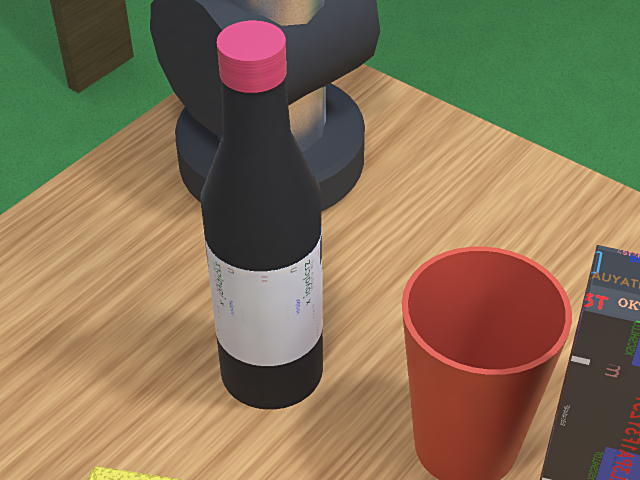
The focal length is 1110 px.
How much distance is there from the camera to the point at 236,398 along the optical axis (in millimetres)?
633

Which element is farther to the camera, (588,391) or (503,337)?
(503,337)

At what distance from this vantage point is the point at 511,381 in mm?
508

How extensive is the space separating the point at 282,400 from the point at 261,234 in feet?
0.435

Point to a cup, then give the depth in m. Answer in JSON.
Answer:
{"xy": [482, 331], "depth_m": 0.590}

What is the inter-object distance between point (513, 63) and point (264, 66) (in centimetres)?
199.7

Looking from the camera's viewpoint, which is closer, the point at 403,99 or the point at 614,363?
the point at 614,363

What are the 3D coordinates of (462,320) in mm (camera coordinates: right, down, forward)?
(75, 42, 585)

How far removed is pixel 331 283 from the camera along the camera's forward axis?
2.281 ft

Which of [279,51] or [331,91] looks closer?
[279,51]

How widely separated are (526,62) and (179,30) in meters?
1.832

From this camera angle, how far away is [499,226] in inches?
28.71

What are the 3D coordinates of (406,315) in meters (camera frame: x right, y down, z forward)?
(0.041, 0.036, 0.526)

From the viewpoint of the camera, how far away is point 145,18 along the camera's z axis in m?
2.531

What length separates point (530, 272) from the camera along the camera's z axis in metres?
0.552

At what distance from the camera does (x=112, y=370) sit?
25.54 inches

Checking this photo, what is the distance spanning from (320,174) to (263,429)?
0.179 metres

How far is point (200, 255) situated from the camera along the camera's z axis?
713mm
